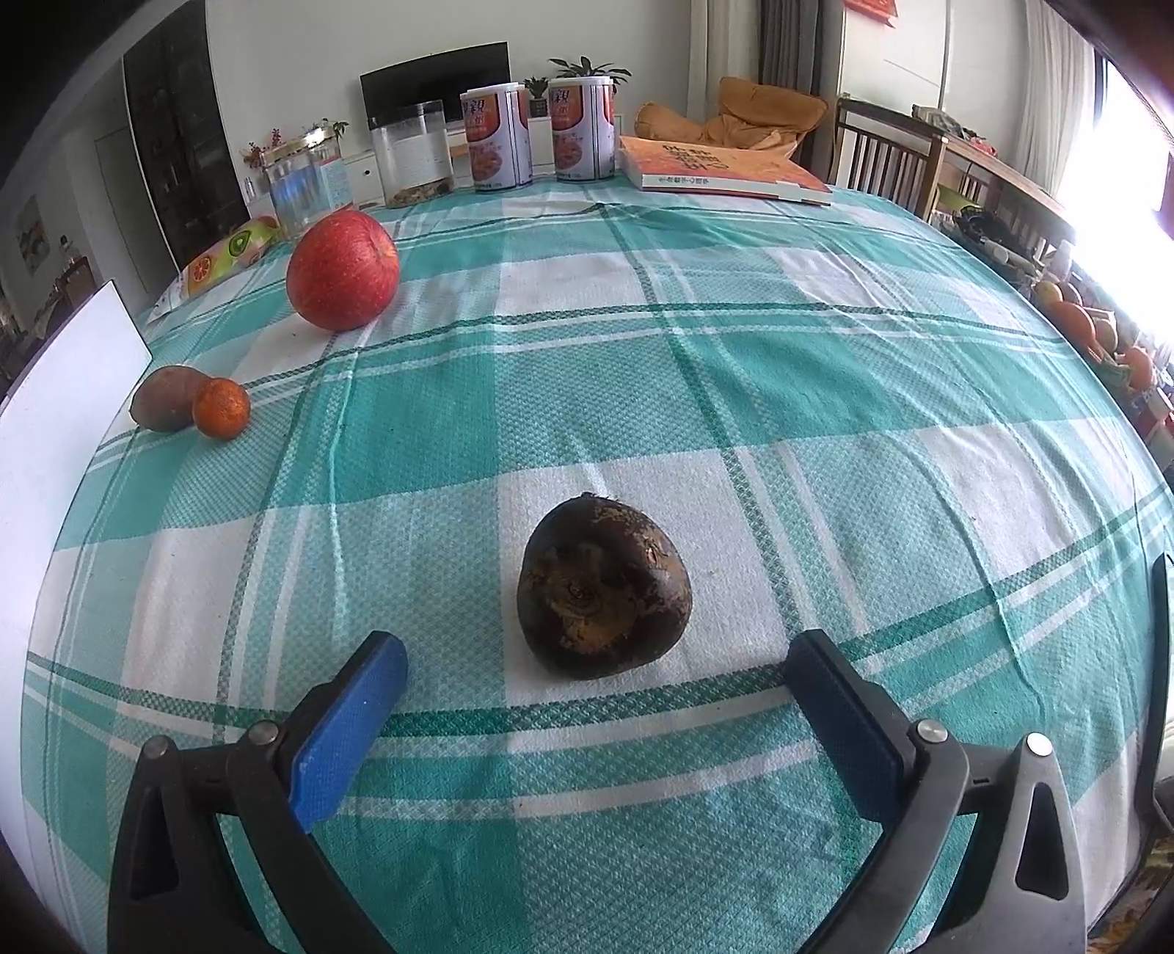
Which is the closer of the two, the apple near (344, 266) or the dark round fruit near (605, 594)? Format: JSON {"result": "dark round fruit"}
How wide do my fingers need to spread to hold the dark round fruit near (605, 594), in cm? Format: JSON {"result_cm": 4.0}
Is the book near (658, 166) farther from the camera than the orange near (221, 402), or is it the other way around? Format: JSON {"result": "book"}
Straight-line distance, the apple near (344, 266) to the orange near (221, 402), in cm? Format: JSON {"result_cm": 8.9}
